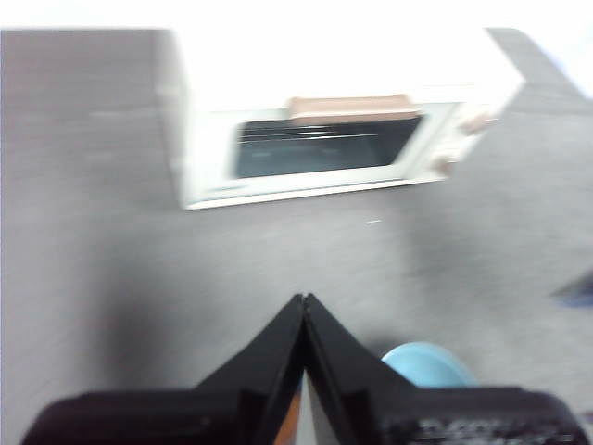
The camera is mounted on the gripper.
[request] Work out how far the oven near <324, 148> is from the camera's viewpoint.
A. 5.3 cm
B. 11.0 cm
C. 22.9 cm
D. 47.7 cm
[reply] D. 47.7 cm
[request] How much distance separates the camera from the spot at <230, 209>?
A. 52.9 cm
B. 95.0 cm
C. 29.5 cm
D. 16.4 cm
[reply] A. 52.9 cm
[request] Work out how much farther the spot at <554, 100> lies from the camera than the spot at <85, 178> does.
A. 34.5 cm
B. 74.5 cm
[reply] A. 34.5 cm
